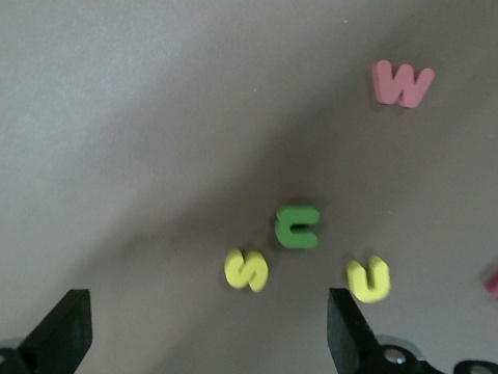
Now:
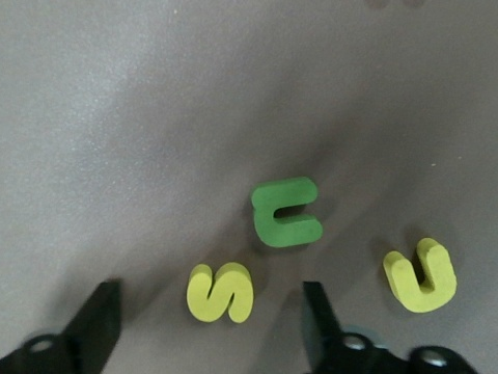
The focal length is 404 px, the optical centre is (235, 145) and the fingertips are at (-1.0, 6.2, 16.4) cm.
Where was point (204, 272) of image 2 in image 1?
[239, 255]
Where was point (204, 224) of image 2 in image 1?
[243, 225]
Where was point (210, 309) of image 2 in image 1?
[239, 280]
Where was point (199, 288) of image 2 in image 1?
[234, 265]
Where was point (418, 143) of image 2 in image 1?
[382, 198]
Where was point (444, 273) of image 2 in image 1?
[384, 280]
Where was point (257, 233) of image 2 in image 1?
[277, 236]
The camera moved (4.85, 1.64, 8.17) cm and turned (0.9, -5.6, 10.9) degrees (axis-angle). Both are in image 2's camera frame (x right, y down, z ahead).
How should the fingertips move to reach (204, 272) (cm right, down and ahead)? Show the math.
Same point in image 1: (239, 255)
Lens distortion: small
With the camera's turn undone = (239, 255) rotated by (-0.9, 5.6, -10.9) degrees = (300, 256)
Disparity in x = 300 - 204 = 96 px
Pixels from centre = 300 - 235 = 65 px
Depth = (focal length × move right - pixels from centre × move ahead) / disparity = (404 × 4.85 - 65 × 8.17) / 96 = (1959.4 - 531.05) / 96 = 1428.35 / 96 = 14.9 cm
Right of the camera = (x - centre x) × depth / focal length = (204 - 235) × 14.9 / 404 = -1.1 cm
Down from the camera = (y - centre y) × depth / focal length = (272 - 145) × 14.9 / 404 = 4.7 cm
Offset = (right, down, depth) - fingertips = (-1.1, 4.7, 14.9) - (-1.0, 6.2, 16.4) = (-0.1, -1.5, -1.5) cm
If I closed now, would that point be between the fingertips? maybe
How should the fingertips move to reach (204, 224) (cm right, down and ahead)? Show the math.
Same point in image 1: (243, 225)
Lens distortion: small
With the camera's turn undone = (243, 225) rotated by (-0.9, 5.6, -10.9) degrees = (298, 226)
Disparity in x = 298 - 204 = 94 px
Pixels from centre = 298 - 235 = 63 px
Depth = (focal length × move right - pixels from centre × move ahead) / disparity = (404 × 4.85 - 63 × 8.17) / 94 = (1959.4 - 514.71) / 94 = 1444.69 / 94 = 15.4 cm
Right of the camera = (x - centre x) × depth / focal length = (204 - 235) × 15.4 / 404 = -1.2 cm
Down from the camera = (y - centre y) × depth / focal length = (224 - 145) × 15.4 / 404 = 3.0 cm
Offset = (right, down, depth) - fingertips = (-1.2, 3.0, 15.4) - (-1.0, 6.2, 16.4) = (-0.2, -3.2, -1.0) cm
If I closed now, would that point be between the fingertips? no
